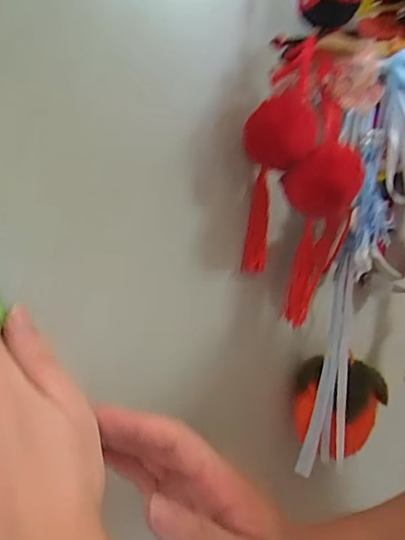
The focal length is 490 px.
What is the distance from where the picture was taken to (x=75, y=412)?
247 millimetres

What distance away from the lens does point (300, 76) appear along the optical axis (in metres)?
0.32

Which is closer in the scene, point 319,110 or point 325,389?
point 319,110

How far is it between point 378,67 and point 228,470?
0.32m

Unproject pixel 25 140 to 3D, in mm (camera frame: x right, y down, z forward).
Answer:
(-113, -83, 307)

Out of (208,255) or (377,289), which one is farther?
(377,289)

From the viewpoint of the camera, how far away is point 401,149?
0.39 meters

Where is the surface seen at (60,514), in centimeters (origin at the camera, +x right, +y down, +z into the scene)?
(-6.5, 11.3, 22.2)

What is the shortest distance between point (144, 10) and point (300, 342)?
55.2 cm

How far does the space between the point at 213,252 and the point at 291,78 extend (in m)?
0.14

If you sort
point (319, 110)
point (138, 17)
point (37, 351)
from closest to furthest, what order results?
1. point (37, 351)
2. point (319, 110)
3. point (138, 17)

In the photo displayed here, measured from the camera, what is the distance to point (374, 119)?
0.38 meters

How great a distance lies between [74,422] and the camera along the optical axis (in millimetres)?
244

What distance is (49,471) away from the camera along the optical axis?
229 millimetres

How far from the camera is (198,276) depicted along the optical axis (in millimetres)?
398

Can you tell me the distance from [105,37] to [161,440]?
0.69m

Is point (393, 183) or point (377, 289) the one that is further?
point (377, 289)

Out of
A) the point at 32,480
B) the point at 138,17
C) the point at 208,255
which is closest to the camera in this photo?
the point at 32,480

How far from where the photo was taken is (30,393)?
0.24 meters

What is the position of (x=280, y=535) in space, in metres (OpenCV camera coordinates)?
(0.042, 0.144, 0.267)

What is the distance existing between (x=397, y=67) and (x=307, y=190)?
147 mm

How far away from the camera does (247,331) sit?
42.7cm
